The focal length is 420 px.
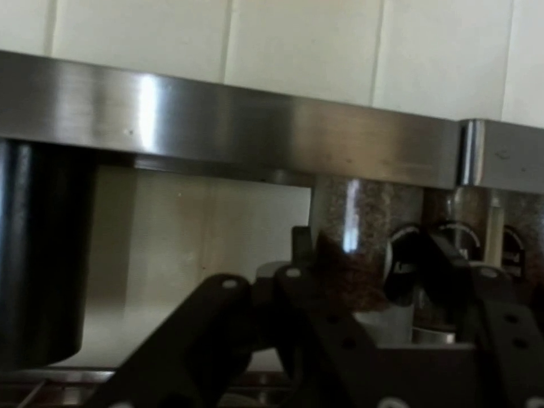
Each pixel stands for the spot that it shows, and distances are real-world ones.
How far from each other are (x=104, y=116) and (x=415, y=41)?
0.184 m

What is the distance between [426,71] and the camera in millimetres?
236

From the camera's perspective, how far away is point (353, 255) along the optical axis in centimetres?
15.0

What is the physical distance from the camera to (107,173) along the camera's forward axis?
0.682 feet

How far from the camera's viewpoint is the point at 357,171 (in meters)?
0.140

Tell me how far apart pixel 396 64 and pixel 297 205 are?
9.8 centimetres

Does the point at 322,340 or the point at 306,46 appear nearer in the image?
the point at 322,340

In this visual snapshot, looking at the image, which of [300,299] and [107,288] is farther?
[107,288]

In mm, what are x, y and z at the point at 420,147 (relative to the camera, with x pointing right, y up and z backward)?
(52, 20, -144)

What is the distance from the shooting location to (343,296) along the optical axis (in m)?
0.151

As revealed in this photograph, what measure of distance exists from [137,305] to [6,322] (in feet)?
0.242

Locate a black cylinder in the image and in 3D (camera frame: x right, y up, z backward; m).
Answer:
(29,255), at (-0.083, -0.018, -0.145)

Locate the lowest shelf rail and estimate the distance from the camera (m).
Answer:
(238,125), 0.132 m

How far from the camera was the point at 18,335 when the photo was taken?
14.5 cm

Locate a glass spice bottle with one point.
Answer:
[360,209]

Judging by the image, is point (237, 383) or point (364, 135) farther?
point (237, 383)

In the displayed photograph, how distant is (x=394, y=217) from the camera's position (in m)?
0.150

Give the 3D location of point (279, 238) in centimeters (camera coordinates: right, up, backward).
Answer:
(0.4, -1.9, -22.3)

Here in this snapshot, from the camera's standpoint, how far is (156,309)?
0.215 metres

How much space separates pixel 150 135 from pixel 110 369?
141 mm
